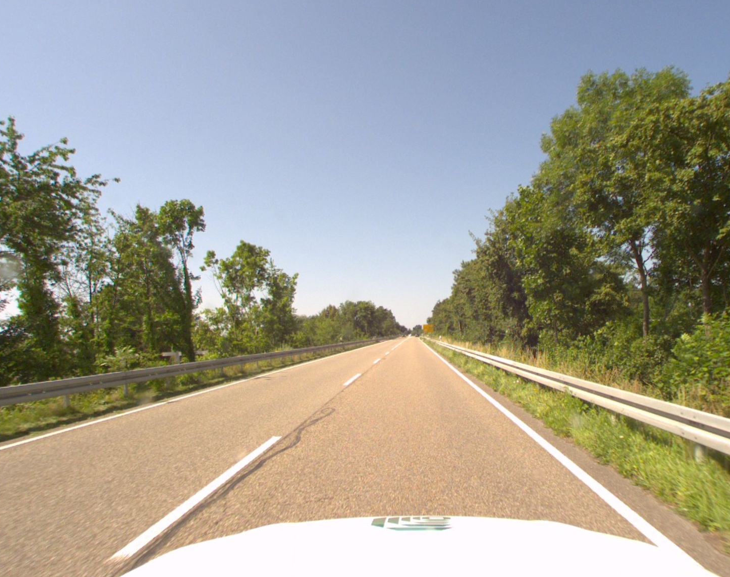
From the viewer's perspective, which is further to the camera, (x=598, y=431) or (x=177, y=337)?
(x=177, y=337)

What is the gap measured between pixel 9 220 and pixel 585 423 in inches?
667

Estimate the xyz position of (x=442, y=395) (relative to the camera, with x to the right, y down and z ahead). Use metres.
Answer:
(1.95, 2.62, 11.82)

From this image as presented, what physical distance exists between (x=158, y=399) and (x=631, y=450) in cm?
1088

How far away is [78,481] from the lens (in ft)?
17.6

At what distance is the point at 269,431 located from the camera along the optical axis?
784cm

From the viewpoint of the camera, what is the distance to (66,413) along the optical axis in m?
9.88

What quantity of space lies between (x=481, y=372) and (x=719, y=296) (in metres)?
7.00

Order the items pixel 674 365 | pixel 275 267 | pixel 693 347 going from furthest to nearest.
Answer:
pixel 275 267, pixel 674 365, pixel 693 347

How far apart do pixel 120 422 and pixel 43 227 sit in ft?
39.2

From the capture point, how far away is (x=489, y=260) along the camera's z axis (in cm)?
2976

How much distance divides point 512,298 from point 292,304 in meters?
31.2

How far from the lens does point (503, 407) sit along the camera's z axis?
9.49m

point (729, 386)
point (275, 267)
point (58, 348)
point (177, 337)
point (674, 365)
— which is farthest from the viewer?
point (275, 267)

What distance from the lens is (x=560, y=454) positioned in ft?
18.8

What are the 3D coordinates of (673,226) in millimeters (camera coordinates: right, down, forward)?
(7180, -1425, 10887)

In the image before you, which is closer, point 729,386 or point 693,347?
point 729,386

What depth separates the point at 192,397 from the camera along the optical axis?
1267 centimetres

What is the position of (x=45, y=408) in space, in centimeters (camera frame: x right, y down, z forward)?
(-609, 231, 976)

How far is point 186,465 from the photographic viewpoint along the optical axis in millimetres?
5934

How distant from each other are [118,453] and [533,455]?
5.50m

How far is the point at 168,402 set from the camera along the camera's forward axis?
466 inches

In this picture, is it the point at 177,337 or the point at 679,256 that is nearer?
the point at 679,256
